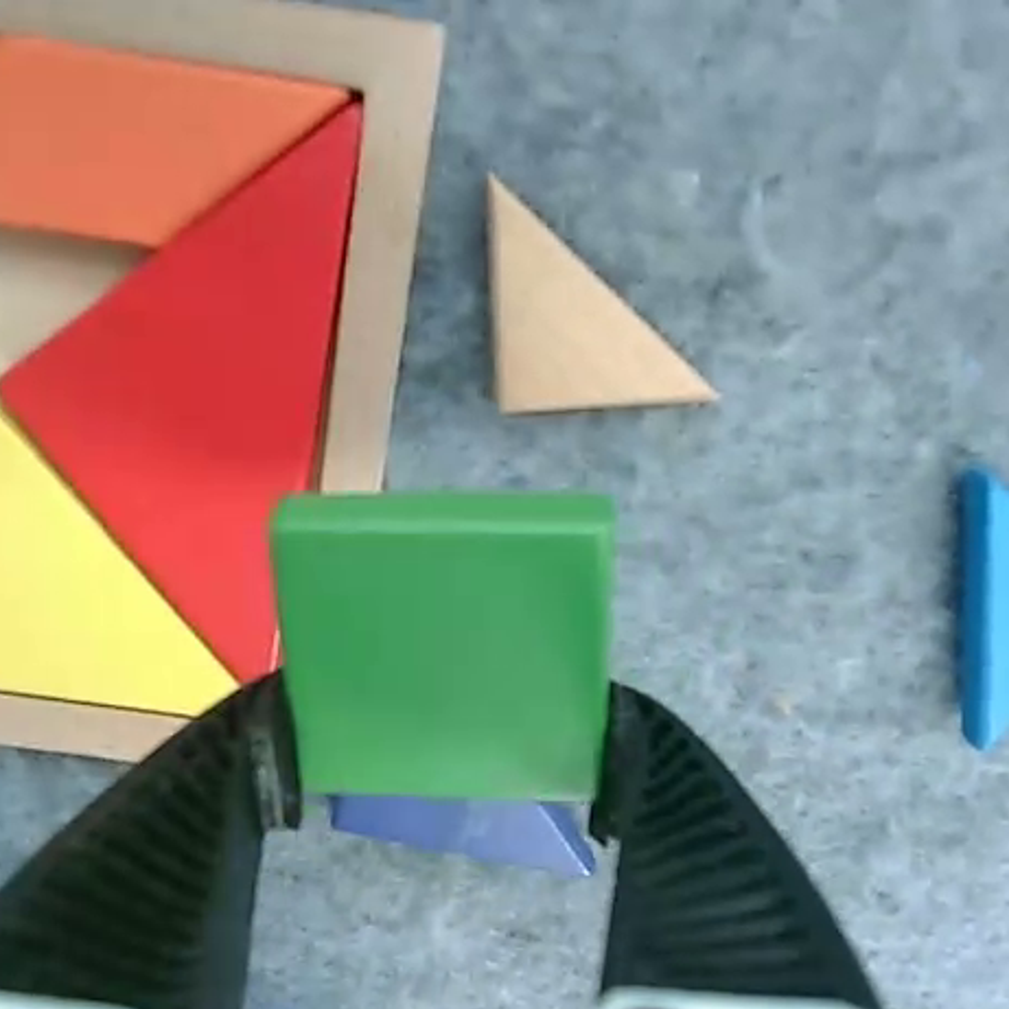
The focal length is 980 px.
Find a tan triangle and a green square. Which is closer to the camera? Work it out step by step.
Tan triangle: pixel (570, 329), depth ≈ 14.6 cm
Green square: pixel (443, 624), depth ≈ 10.4 cm
Compare the depths: 10.4 < 14.6
Answer: green square
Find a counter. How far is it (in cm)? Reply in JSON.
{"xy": [734, 132], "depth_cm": 14.6}
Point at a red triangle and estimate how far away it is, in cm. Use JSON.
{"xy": [211, 419], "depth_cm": 15.0}
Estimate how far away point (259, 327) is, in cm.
14.5
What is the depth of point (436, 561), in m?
0.101
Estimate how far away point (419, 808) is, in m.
0.170
